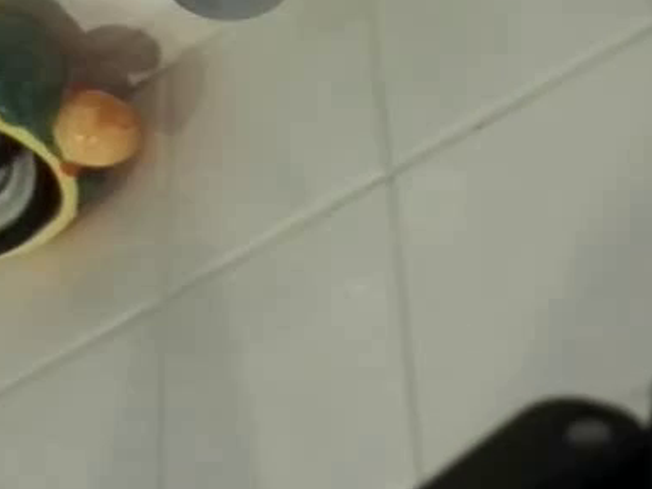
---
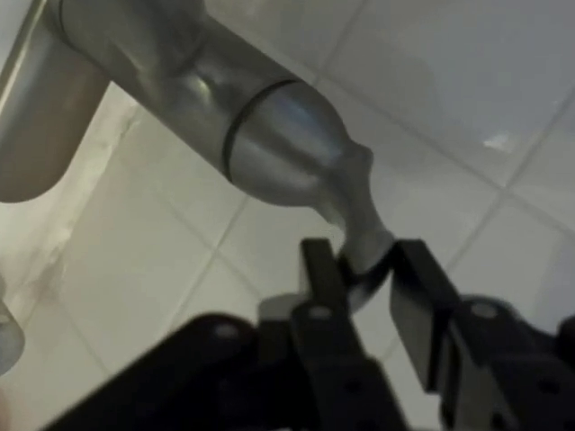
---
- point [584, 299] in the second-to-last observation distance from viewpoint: 0.360 m
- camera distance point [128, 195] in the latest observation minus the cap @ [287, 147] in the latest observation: 0.171 m
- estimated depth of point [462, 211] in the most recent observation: 0.288 m
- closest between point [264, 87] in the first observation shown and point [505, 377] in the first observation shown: point [505, 377] in the first observation shown
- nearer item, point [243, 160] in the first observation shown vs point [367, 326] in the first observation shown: point [367, 326] in the first observation shown
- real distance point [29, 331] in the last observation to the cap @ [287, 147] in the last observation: 0.304 m
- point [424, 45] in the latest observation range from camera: 0.304 m
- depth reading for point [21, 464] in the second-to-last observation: 0.526 m
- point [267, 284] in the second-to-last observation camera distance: 0.463 m
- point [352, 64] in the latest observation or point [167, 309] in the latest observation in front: point [352, 64] in the latest observation
